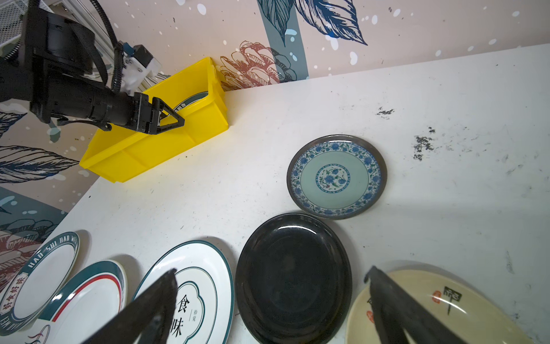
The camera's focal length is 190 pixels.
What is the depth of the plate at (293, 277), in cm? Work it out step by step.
True size ~ 14.9 cm
Edges: (235, 278), (351, 278)
Size in pixels = 351 - 235 = 116 px
Depth = focal length * true size / size in pixels = 190 * 14.9 / 116 = 24.4 cm
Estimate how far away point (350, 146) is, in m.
0.334
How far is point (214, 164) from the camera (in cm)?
44.0
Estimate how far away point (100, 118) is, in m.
0.321
